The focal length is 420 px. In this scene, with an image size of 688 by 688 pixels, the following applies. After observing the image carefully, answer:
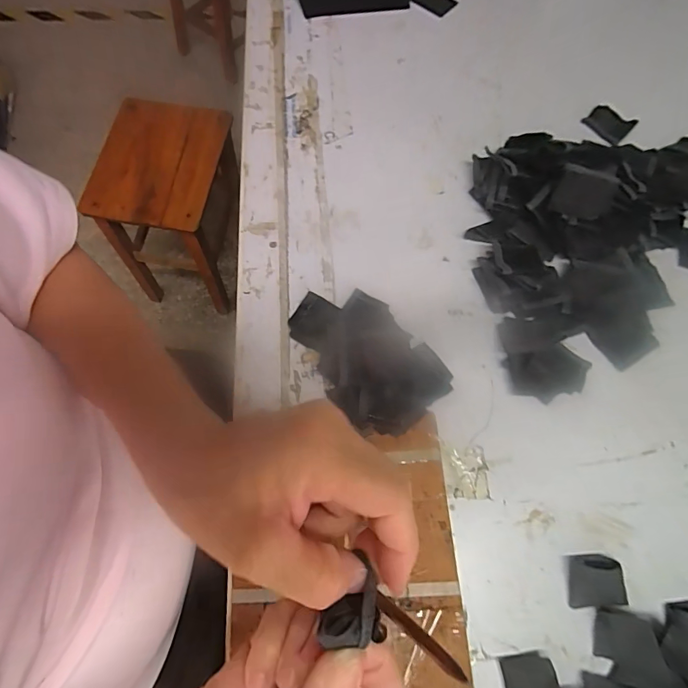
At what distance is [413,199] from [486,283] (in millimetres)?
129

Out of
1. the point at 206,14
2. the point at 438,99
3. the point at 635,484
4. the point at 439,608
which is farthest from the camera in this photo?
the point at 206,14

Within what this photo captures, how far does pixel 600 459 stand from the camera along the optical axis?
0.400 m

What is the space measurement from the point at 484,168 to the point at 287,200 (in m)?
0.222

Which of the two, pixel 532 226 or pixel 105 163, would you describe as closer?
pixel 532 226

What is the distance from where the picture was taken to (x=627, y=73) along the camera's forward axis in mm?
580

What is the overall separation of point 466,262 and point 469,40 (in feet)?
1.165

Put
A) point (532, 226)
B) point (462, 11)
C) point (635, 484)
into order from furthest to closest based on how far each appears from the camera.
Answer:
1. point (462, 11)
2. point (532, 226)
3. point (635, 484)

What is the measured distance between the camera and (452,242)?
466mm

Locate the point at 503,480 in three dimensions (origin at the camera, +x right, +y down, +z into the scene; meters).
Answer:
(0.137, 0.119, 0.383)

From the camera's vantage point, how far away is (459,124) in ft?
1.750

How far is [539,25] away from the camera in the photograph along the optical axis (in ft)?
1.975

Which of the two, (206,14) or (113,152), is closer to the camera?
(113,152)

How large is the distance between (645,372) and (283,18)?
635 mm

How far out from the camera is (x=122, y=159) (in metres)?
0.828

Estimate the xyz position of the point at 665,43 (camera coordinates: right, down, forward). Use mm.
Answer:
(424, -403, 594)

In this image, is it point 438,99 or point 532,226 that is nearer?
point 532,226

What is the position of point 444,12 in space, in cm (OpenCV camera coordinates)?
(14.2, -47.8, 60.8)

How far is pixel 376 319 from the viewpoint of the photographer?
0.413 metres

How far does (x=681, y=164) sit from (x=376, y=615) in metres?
0.605

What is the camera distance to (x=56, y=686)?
0.243 metres

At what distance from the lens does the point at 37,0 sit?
175.6 centimetres

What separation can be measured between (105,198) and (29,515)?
0.768 metres
